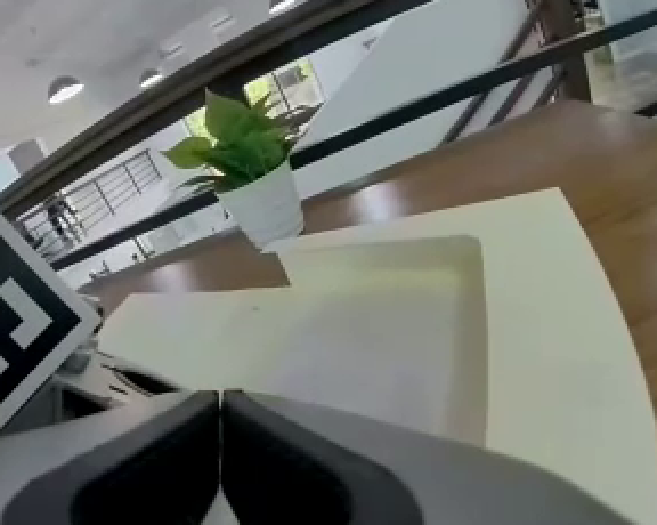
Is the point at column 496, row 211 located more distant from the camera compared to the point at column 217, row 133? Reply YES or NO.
NO.
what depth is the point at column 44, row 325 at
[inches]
About 4.2 inches.
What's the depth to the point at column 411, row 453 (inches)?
About 3.1 inches.
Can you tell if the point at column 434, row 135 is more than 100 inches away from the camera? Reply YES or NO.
NO.
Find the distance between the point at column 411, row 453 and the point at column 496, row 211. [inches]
About 7.7 inches.
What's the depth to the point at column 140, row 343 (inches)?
About 13.9 inches.
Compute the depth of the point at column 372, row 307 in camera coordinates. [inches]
About 11.3 inches.
